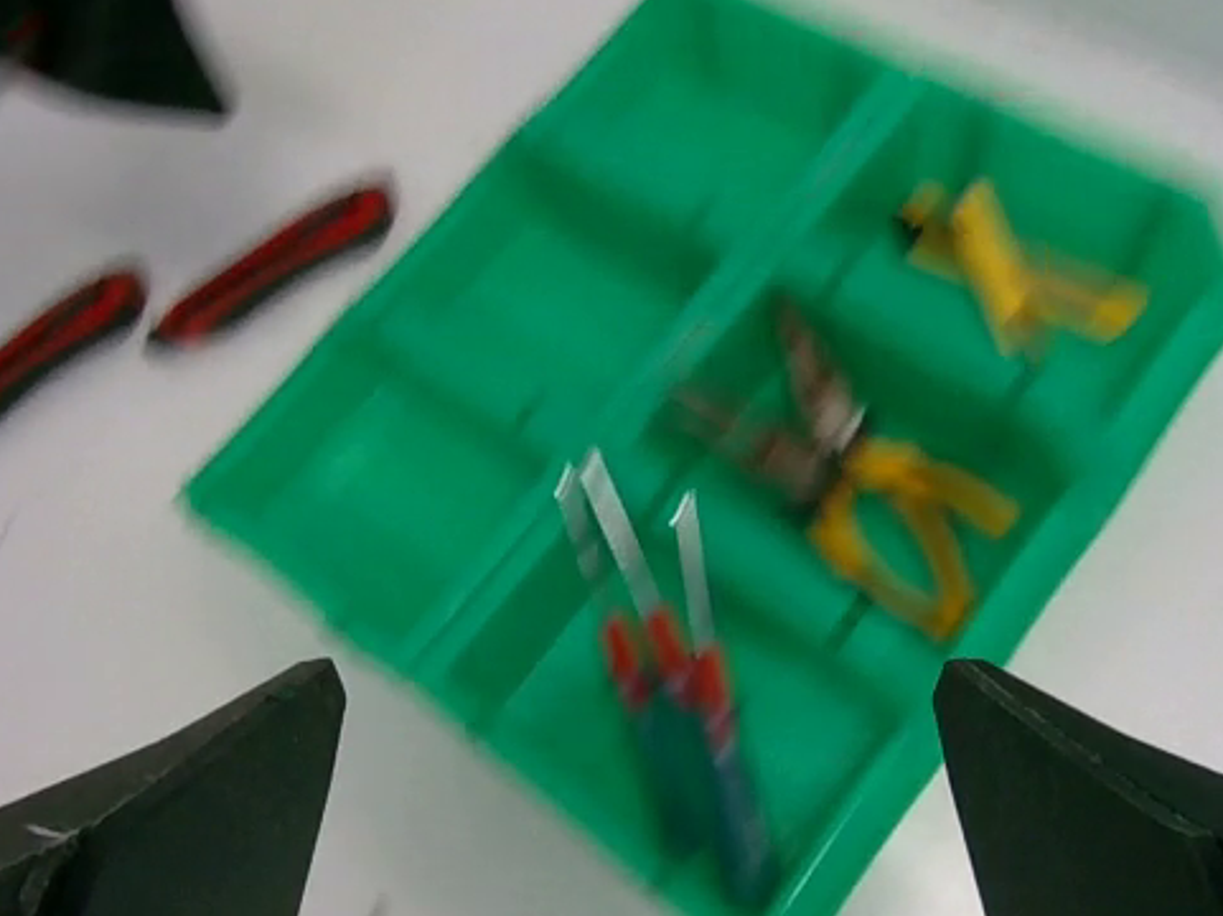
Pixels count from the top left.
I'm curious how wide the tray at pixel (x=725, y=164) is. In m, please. 0.337 m
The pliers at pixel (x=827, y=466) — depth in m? 0.404 m
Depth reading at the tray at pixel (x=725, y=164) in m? 0.537 m
